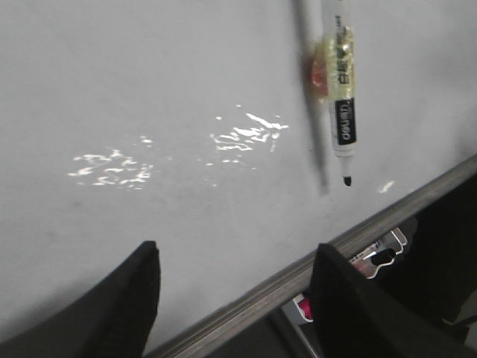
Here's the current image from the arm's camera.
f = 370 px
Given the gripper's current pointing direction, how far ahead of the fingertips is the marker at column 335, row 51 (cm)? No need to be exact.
12 cm.

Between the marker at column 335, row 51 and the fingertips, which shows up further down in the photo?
The fingertips.

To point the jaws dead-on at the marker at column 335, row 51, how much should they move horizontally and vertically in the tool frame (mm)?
58 mm right; 58 mm up.

